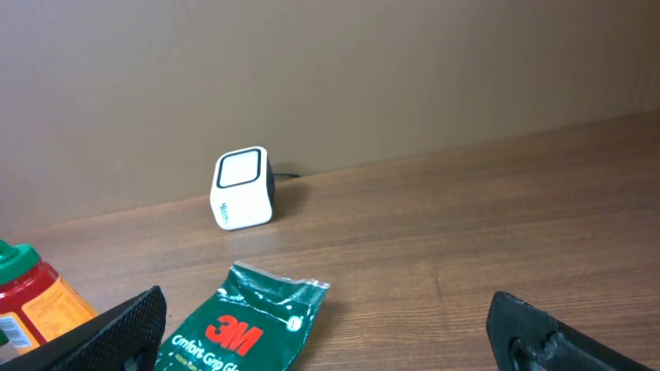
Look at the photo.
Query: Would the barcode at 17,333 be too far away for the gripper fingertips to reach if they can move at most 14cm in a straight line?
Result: Yes
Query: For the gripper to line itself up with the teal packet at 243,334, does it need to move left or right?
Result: left
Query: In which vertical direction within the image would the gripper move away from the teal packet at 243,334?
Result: up
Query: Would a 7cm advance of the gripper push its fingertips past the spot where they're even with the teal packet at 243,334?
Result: No
